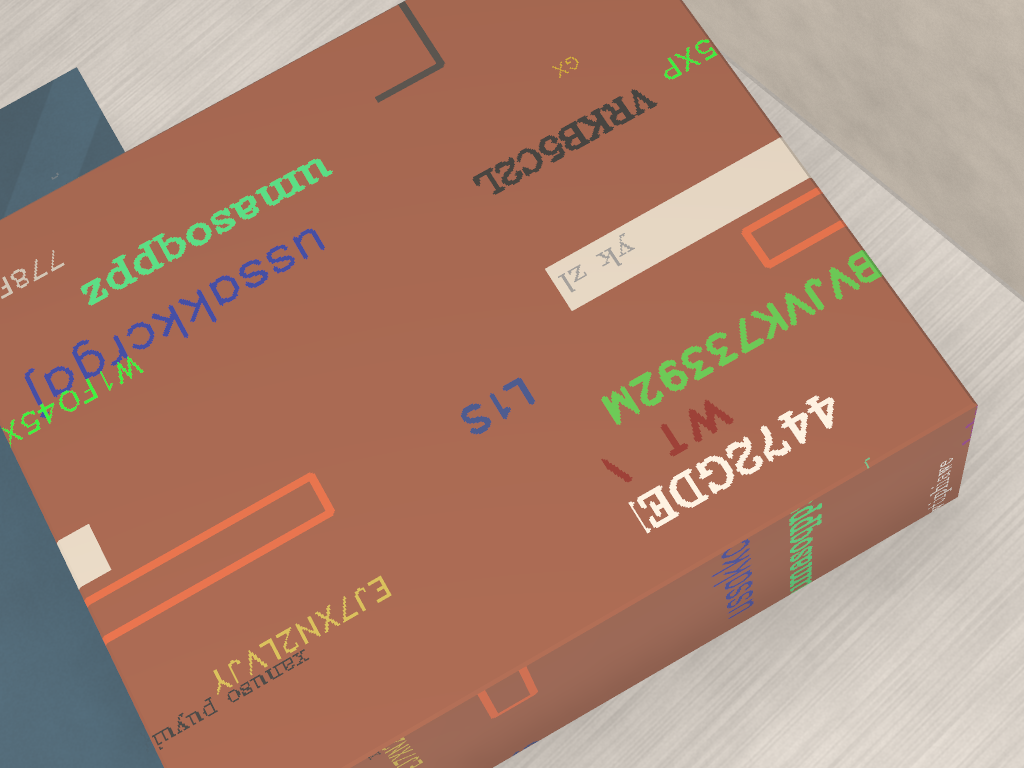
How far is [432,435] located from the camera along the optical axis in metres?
0.466

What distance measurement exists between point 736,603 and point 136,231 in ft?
0.570

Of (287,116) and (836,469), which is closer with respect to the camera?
(836,469)

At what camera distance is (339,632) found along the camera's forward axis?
0.450 m

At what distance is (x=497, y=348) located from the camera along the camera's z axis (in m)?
0.472

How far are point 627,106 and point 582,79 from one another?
0.55 inches

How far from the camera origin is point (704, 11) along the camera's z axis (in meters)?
0.877

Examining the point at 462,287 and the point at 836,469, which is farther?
the point at 462,287

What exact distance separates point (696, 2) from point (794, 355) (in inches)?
17.53

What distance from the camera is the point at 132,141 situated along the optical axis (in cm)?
58.3

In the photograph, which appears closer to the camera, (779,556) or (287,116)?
(779,556)

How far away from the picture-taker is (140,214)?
49.9 centimetres

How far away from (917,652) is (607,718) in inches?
3.08

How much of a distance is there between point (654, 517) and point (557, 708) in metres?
0.061

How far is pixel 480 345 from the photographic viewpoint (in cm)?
47.3

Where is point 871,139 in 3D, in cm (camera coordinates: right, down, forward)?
(15.0, -10.2, 83.6)

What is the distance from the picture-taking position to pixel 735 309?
46.8cm

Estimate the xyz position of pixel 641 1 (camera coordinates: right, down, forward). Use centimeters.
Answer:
(3.3, -9.6, 50.5)

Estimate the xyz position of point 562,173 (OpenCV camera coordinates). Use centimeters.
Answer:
(1.2, -5.1, 48.8)

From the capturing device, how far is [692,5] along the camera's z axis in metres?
0.883

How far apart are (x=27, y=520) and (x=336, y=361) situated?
0.117m
